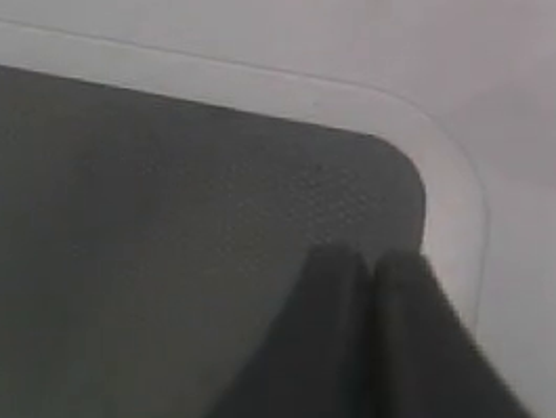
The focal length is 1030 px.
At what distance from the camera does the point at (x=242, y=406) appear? approximately 8.6 centimetres
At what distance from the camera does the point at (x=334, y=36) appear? approximately 16.0 centimetres
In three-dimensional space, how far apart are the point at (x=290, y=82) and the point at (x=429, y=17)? approximately 2.6 centimetres
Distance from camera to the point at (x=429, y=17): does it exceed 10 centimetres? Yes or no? yes
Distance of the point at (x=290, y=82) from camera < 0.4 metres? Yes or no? yes
